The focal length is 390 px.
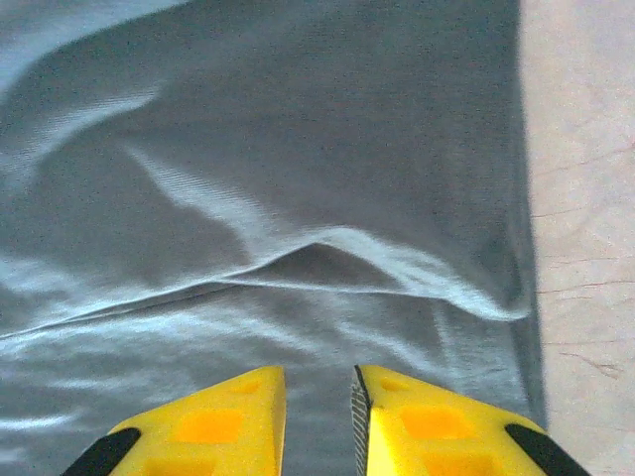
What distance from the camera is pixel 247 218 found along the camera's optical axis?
0.120m

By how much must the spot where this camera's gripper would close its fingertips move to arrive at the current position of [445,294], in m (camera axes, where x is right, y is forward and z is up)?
(0.038, 0.022, 0.019)

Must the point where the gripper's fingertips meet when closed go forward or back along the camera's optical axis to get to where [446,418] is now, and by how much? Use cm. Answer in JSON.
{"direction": "back", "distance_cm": 2.4}

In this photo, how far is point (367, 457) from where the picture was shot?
7.5 cm

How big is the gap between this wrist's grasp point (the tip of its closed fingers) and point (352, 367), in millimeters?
64

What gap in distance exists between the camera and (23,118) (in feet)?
0.462

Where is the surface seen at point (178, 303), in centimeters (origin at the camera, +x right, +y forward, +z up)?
(-5.3, 15.3, -2.5)

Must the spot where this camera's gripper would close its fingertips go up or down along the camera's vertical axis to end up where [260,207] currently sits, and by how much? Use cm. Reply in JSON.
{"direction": "up", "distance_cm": 4.5}

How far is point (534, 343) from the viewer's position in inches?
5.42

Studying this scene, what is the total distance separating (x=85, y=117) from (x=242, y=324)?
0.309 ft

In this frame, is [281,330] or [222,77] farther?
[281,330]

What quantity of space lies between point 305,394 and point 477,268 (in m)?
0.096

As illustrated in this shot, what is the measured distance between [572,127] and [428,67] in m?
0.045

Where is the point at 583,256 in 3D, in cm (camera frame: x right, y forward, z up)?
(8.7, 12.3, -0.5)

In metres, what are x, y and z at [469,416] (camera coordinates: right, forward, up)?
(0.026, 0.065, -0.030)

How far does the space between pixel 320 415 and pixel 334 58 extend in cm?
14.0

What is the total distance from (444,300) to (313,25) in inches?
3.90

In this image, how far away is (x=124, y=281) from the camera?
14.5 centimetres

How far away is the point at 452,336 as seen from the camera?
5.61 inches

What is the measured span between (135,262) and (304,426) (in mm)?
101

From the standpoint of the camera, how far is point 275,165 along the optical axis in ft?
0.413

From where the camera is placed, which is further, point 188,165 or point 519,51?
point 188,165

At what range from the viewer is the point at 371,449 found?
0.071 meters

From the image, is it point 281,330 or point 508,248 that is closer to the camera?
point 508,248

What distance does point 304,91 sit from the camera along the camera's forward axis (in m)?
0.120
